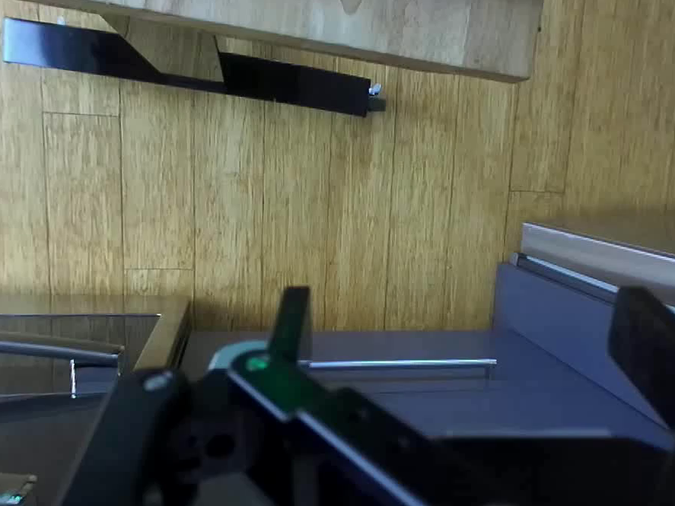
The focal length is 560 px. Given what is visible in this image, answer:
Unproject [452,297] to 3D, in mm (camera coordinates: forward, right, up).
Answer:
(1311, 271, -106)

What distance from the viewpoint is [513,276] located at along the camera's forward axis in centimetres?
125.5

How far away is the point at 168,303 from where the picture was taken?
1.123 metres

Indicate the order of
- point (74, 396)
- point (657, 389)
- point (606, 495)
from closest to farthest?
point (606, 495) → point (657, 389) → point (74, 396)

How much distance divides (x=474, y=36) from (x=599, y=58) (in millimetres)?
1031

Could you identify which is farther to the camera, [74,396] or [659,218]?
[659,218]

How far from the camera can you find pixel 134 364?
2.669 feet

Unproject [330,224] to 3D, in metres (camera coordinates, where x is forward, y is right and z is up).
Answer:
(1.228, -0.015, 0.064)

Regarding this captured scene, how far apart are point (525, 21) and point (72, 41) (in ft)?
2.760

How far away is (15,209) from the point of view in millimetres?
1122

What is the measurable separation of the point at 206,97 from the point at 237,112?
68 millimetres

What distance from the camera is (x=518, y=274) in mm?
1237

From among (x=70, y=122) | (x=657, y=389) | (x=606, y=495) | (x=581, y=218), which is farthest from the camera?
(x=581, y=218)

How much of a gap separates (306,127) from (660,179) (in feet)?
2.926

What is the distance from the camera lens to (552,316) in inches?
44.30

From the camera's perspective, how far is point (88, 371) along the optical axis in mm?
753

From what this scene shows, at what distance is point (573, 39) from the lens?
125.8 cm

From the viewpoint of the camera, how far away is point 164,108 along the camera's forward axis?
1129 millimetres

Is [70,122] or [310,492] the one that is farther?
[70,122]

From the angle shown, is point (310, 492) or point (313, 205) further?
point (313, 205)

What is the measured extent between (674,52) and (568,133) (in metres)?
0.331

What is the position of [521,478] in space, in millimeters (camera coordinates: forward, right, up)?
(87, 29, -35)

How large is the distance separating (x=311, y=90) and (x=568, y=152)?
63.7 centimetres
